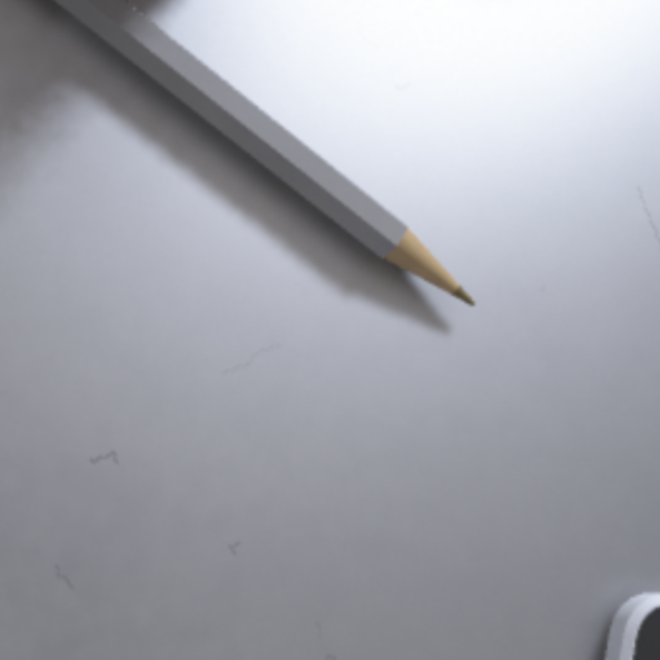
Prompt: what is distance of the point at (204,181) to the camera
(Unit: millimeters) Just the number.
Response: 232

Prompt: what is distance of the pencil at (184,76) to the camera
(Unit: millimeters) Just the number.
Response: 224

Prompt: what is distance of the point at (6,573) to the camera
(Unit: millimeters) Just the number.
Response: 205

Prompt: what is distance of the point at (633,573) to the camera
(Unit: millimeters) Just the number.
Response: 255

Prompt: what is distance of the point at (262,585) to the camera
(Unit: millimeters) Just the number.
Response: 223

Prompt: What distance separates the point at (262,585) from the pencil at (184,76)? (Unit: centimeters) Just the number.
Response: 10.2

